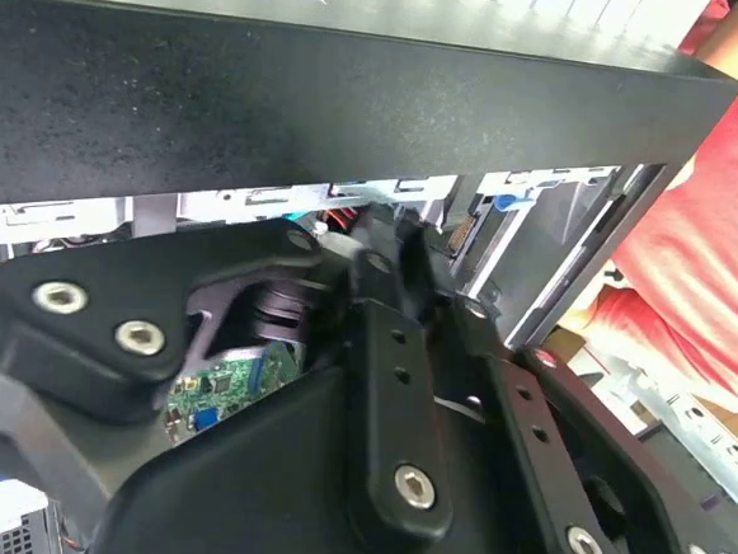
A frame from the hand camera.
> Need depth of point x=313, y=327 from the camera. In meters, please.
0.119m
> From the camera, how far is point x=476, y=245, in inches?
8.9in
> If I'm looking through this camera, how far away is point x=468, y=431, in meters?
0.092m
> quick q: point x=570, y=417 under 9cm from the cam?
No
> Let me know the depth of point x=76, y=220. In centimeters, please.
10.1cm
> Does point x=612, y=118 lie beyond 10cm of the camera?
Yes
